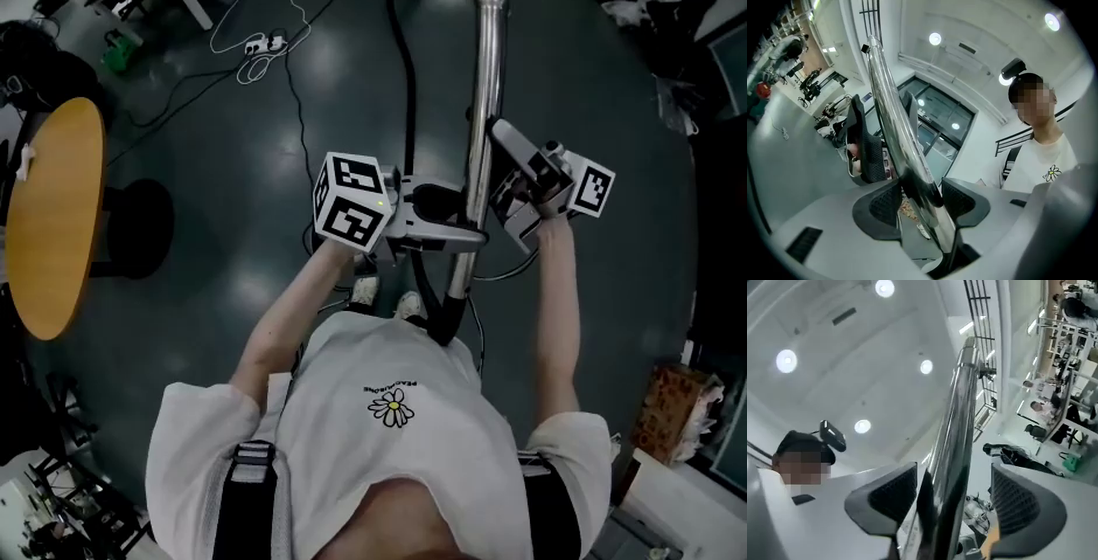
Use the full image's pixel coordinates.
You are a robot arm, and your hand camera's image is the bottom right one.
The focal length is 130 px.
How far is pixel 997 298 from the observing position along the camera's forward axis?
1.851 m

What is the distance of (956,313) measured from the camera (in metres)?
3.408

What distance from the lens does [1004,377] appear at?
12.564 ft

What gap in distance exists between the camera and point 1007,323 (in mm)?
2257

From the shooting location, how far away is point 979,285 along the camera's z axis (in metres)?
2.000

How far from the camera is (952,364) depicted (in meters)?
5.804

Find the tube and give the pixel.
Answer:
[961,411]

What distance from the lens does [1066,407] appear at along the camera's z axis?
107.7cm
